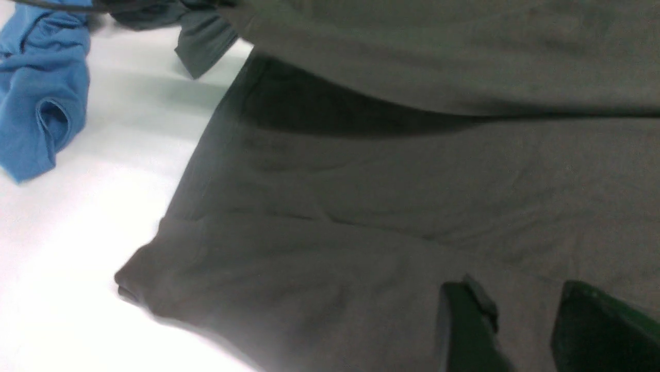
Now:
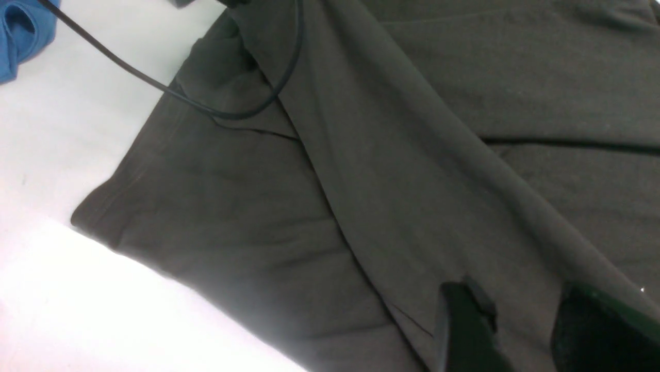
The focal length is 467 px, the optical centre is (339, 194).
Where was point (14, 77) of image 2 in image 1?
[54, 166]
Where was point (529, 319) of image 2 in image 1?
hidden
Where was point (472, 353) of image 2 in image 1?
on the gripper
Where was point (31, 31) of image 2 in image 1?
[64, 121]
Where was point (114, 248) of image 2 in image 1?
[159, 315]
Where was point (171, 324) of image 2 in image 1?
out of view
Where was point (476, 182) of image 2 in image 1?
[499, 206]
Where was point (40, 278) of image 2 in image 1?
[95, 352]
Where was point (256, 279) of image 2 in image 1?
[295, 329]
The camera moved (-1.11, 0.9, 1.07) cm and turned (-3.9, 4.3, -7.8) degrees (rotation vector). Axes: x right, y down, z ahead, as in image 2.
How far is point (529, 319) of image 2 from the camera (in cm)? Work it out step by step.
Same point in image 1: hidden, so can't triangulate
Depth by eye ≈ 34.0 cm
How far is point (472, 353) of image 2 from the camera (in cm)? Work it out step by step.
Same point in image 1: it moves with the camera, so can't triangulate
Depth by eye ≈ 8.4 cm
